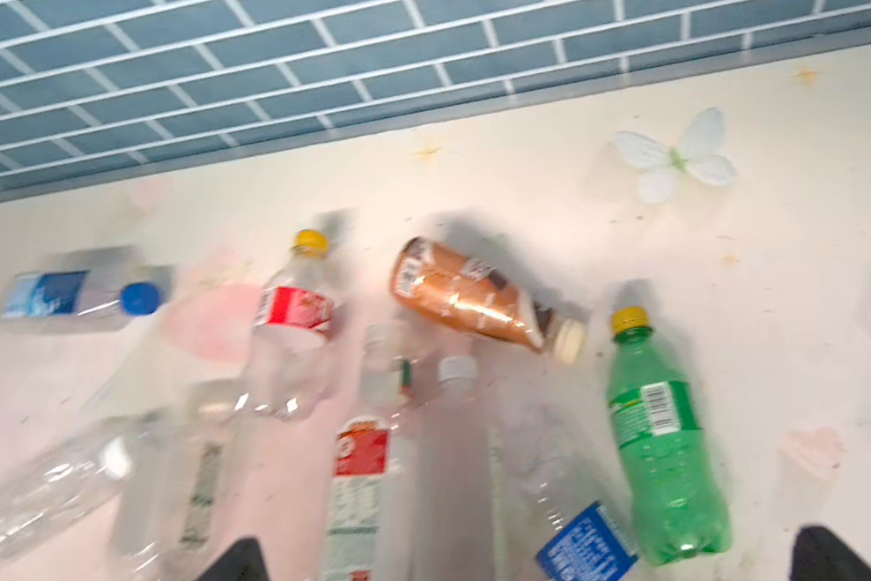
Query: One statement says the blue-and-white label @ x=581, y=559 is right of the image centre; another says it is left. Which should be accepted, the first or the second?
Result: The first.
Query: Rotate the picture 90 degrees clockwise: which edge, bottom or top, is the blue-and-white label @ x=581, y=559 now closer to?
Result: Bottom.
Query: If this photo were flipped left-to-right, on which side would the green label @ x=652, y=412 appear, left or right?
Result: Left.
